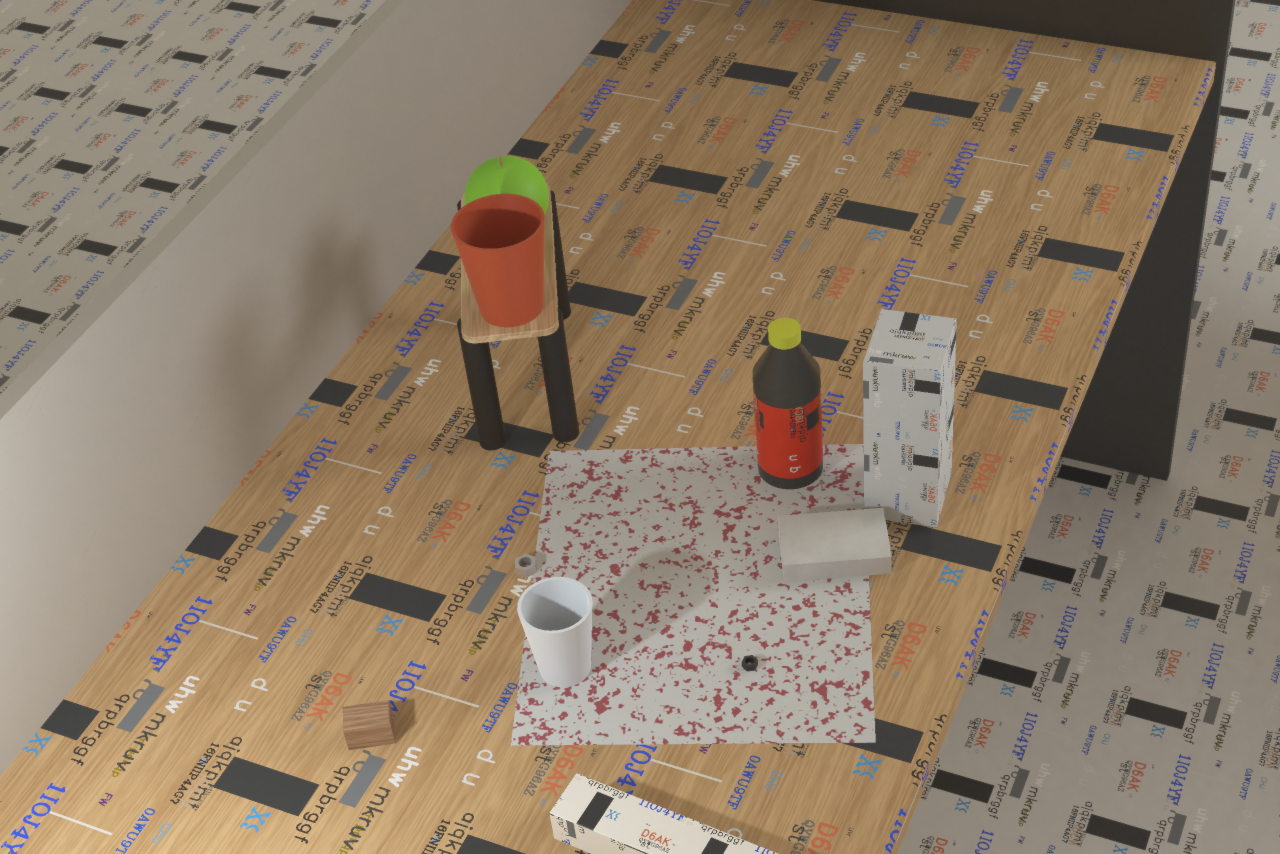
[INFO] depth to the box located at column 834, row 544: 5.9 feet.
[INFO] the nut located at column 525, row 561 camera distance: 6.1 feet.
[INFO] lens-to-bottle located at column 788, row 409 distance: 6.0 feet.
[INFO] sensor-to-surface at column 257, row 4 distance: 13.4 feet.
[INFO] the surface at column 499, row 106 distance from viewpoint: 7.6 feet.
